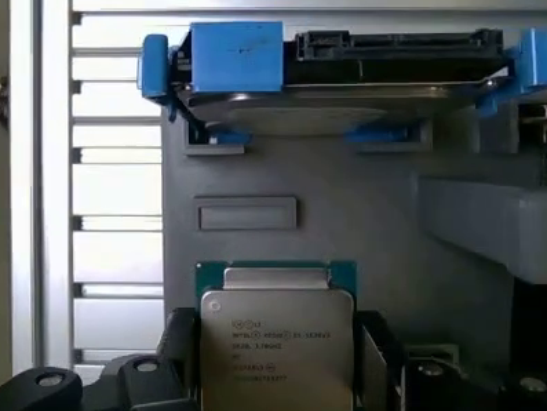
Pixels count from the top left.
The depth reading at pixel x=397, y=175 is 31 cm.
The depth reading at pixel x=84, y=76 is 30 cm.
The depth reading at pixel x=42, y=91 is 30 cm.
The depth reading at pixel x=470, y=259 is 31 cm.
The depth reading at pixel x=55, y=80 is 30 cm.
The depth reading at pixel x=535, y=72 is 15 cm.
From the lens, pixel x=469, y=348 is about 31 cm away.
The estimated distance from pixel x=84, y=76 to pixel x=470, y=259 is 24 cm.
